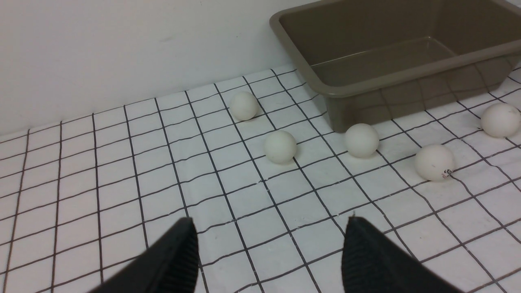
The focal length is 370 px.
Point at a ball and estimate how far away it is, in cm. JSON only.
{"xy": [360, 136], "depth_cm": 43.1}
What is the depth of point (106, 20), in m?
0.485
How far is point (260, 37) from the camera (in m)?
0.566
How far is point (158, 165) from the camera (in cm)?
47.6
